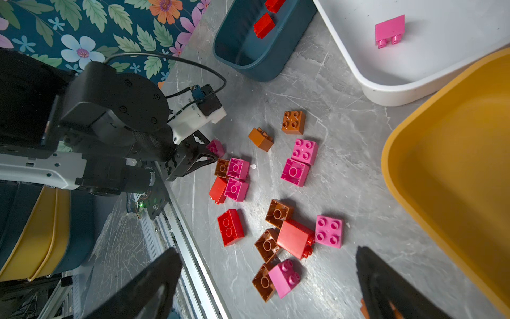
<question>Is the white container at <455, 31> neither right of the centre nor in the exact middle of the photo?
[A] no
[B] yes</question>
<answer>[A]</answer>
<question>Gust hitting the white container at <455, 31> on its outward-facing side: would it move right or left in the photo?
[A] right
[B] left</question>
<answer>[B]</answer>
<question>If this picture were rotated 180 degrees, would the pink brick at <328, 226> end up to the left or right of the red lego at <231, 227>?
[A] right
[B] left</question>
<answer>[B]</answer>
